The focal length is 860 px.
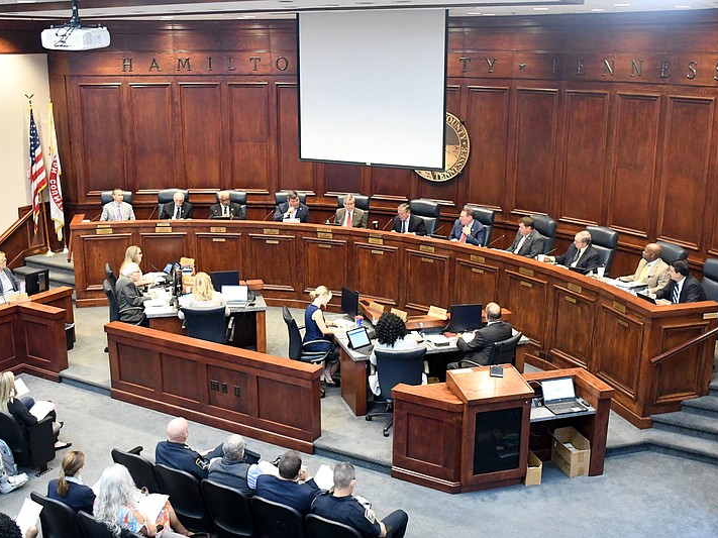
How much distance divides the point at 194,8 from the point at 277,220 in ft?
11.6

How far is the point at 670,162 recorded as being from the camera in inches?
419

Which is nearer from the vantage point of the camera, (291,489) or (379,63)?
(291,489)

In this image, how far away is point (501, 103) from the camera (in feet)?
40.2

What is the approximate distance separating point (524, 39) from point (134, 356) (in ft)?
22.1

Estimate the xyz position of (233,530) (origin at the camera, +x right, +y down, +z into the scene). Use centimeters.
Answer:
(-92, 192, 634)

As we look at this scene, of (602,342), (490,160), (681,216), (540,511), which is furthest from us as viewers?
(490,160)

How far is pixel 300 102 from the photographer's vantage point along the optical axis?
41.6 feet

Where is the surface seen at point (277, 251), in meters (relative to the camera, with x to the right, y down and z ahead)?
(-1.14, -0.24, 12.02)

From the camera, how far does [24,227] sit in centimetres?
1375

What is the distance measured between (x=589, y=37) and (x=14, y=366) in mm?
8198

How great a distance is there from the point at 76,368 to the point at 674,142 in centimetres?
761

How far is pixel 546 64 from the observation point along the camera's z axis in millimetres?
11740

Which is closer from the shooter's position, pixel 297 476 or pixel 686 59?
pixel 297 476

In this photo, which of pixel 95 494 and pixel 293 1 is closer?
pixel 95 494

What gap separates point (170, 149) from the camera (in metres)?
13.9

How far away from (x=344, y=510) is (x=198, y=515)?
1376 millimetres

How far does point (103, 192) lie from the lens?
44.1ft

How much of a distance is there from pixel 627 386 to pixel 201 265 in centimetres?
626

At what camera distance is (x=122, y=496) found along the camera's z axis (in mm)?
5706

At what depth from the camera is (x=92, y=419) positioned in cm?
888

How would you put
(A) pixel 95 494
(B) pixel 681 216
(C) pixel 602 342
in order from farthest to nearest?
1. (B) pixel 681 216
2. (C) pixel 602 342
3. (A) pixel 95 494

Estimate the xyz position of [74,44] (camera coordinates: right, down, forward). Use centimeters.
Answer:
(-254, -200, 768)
